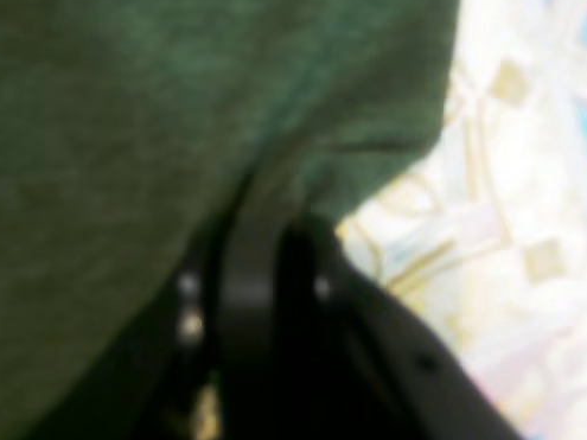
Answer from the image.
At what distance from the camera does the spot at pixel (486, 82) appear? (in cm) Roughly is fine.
Around 12 cm
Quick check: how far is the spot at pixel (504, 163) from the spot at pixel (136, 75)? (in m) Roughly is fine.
Around 0.06 m
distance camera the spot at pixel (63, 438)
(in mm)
Around 67 mm
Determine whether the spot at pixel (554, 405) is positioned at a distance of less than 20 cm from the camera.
Yes
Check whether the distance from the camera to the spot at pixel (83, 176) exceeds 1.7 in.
Yes
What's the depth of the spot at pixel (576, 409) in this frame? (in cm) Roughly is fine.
Around 12 cm
